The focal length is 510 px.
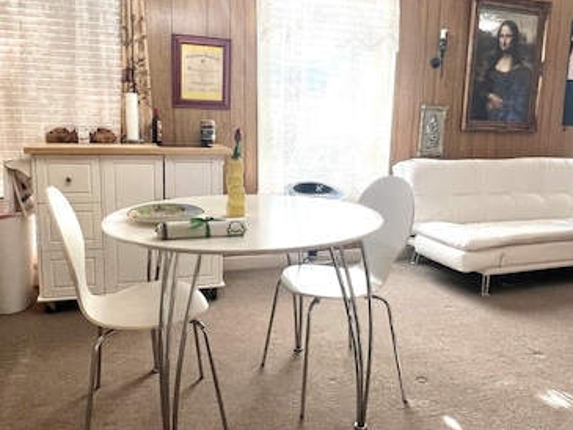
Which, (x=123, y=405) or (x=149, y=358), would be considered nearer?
(x=123, y=405)

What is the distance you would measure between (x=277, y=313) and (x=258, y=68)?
1697 millimetres

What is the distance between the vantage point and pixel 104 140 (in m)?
3.01

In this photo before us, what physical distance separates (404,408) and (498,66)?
10.4 feet

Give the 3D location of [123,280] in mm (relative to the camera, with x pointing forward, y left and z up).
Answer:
(2926, 922, -367)

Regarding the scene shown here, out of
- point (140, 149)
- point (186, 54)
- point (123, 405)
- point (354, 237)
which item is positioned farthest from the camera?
point (186, 54)

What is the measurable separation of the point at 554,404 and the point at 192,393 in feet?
4.76

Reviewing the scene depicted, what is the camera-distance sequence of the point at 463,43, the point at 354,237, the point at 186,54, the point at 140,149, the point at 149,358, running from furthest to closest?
the point at 463,43, the point at 186,54, the point at 140,149, the point at 149,358, the point at 354,237

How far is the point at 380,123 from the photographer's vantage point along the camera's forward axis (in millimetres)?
3874

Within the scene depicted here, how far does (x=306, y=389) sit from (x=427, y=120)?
8.66 feet

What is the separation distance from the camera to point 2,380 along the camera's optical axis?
216 centimetres

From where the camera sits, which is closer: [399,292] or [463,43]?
[399,292]

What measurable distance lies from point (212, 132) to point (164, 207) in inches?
58.8

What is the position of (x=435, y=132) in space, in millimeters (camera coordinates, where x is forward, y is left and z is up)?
(4052, -1197, 662)

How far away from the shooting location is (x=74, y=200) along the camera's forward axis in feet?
9.08

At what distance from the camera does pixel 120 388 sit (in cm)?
211

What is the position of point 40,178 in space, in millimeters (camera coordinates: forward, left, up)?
(2691, 1278, 193)

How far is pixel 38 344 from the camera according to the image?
2.50 metres

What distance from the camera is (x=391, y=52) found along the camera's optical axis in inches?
149

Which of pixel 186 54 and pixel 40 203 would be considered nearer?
pixel 40 203

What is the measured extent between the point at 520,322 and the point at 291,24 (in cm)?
242

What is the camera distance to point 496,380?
2.20 meters

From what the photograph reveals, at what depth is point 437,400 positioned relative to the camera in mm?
2039
